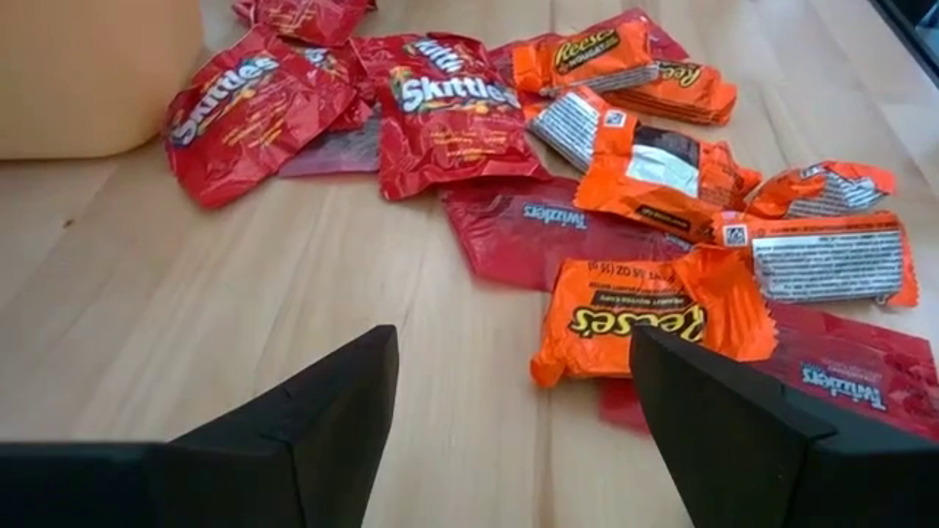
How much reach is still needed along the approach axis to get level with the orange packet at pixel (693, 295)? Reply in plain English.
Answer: The approach-axis offset between the TCP and the orange packet at pixel (693, 295) is 5 cm.
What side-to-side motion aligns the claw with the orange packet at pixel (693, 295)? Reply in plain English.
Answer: The horizontal offset in the image from the tool tip to the orange packet at pixel (693, 295) is 6 cm to the right.
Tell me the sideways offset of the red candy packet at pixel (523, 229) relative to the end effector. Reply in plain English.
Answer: The side offset from the fingertips to the red candy packet at pixel (523, 229) works out to 1 cm to the right.
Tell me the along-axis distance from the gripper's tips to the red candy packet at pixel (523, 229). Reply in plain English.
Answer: The fingertips would come level with the red candy packet at pixel (523, 229) after a forward move of 9 cm.
